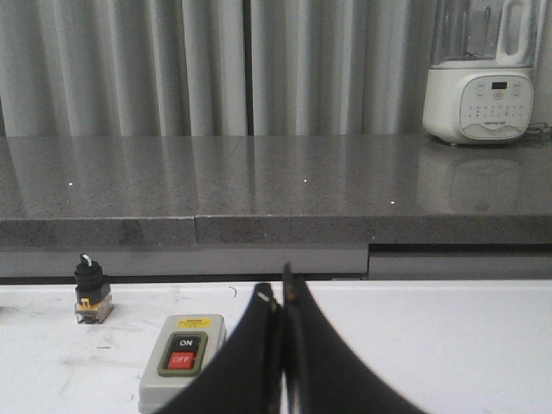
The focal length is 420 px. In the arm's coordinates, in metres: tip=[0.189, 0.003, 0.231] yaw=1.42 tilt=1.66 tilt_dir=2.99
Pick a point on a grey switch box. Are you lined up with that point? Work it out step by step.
Grey switch box: at (183, 361)
Spot straight below the gripper: below the image
Gap right in the image ≈ -0.088 m
Gap up in the image ≈ 0.189 m
Image right, in the arm's axes = (cos(yaw), sin(yaw)) = (cos(1.42), sin(1.42)) = (0.150, 0.989)
Image up, in the arm's axes = (-sin(yaw), cos(yaw)) = (-0.989, 0.150)
Move = gap right × image right + gap up × image up = -0.088 × (0.150, 0.989) + 0.189 × (-0.989, 0.150) = (-0.200, -0.059) m
Goal = tip + move = (0.189, 0.003) + (-0.200, -0.059) = (-0.011, -0.056) m
Distance to move = √((-0.200)² + (-0.059)²) = 0.209 m
Lined up (within 0.02 m)? 0.209 ≥ 0.02, so no
